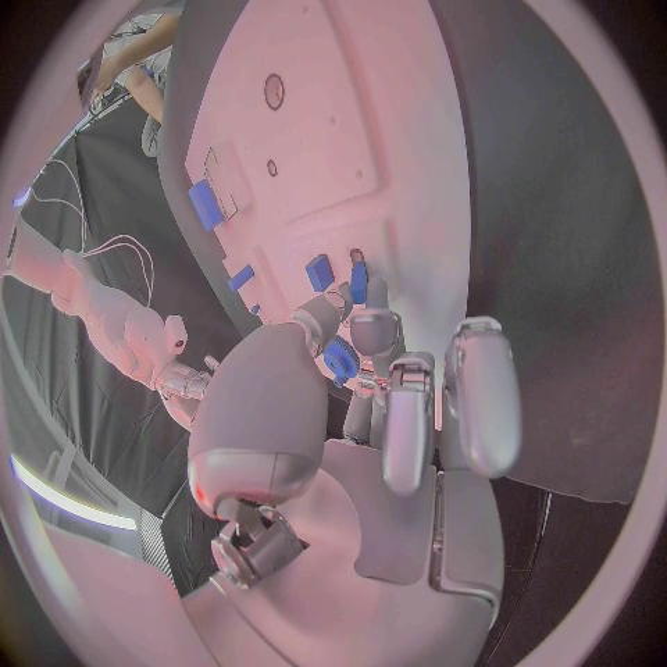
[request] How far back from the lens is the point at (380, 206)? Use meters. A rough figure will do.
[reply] approx. 0.11 m
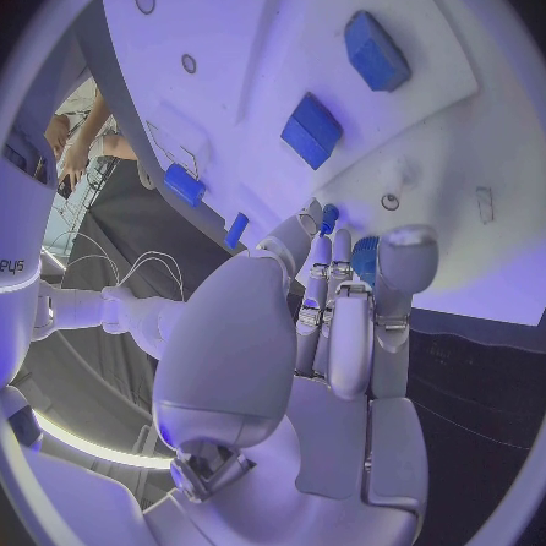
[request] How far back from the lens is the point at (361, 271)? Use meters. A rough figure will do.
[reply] approx. 0.12 m
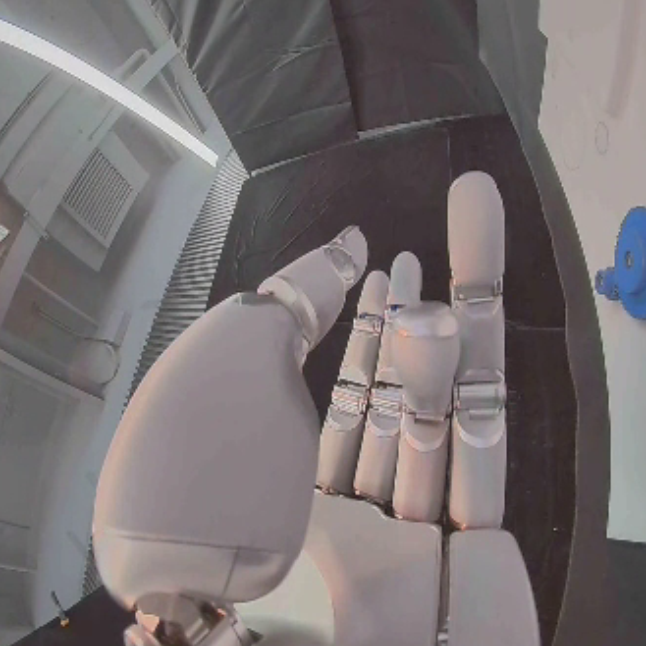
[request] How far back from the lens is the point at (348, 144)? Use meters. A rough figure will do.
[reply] approx. 1.14 m
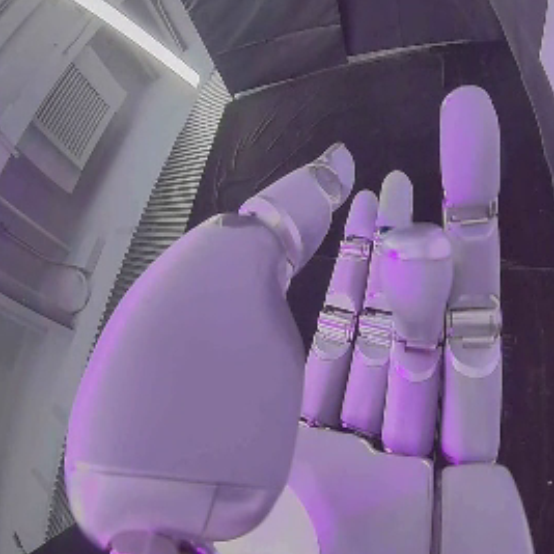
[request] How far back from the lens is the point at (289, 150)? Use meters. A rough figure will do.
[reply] approx. 1.03 m
